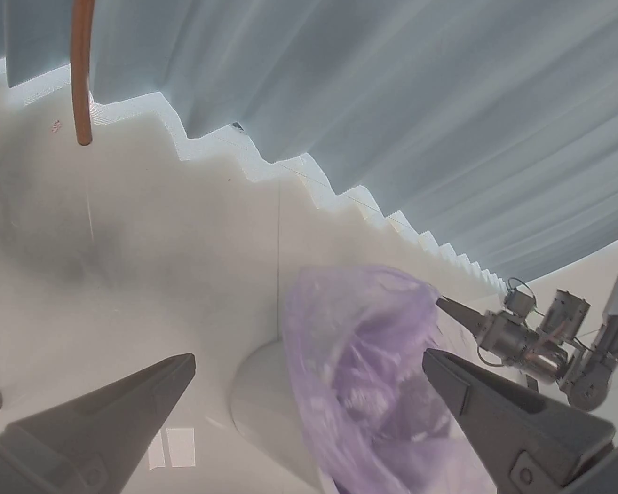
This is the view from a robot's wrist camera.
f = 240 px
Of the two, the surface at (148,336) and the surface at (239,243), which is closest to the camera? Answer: the surface at (148,336)
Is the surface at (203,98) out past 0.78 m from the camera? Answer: nope
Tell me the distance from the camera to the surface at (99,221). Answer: 0.297 m
